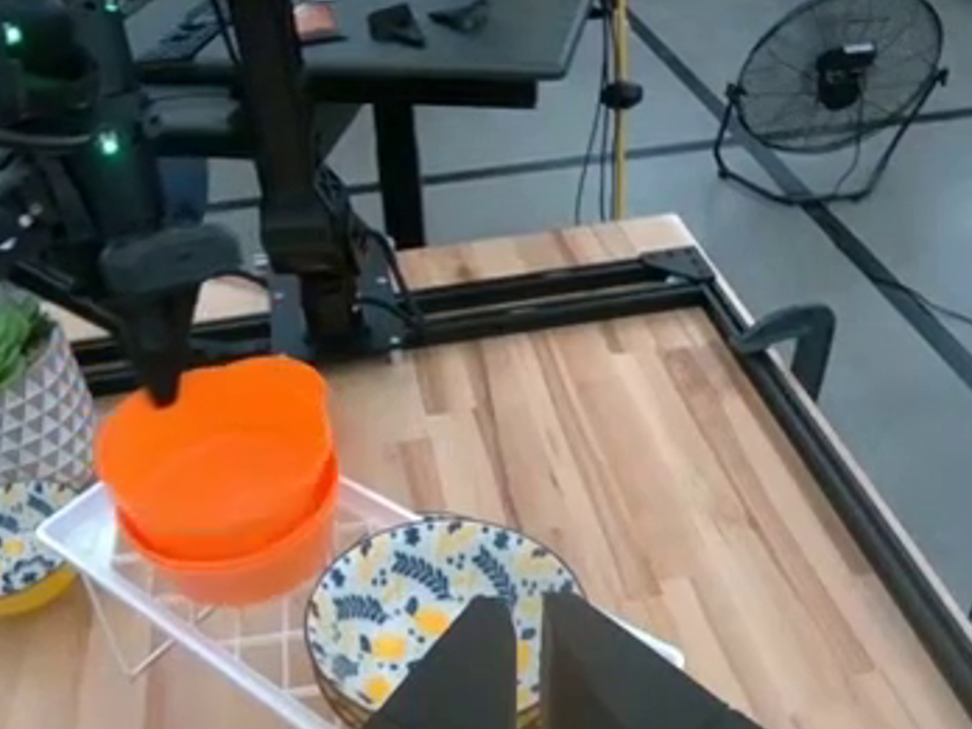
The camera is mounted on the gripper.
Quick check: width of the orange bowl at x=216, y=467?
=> 4.7 inches
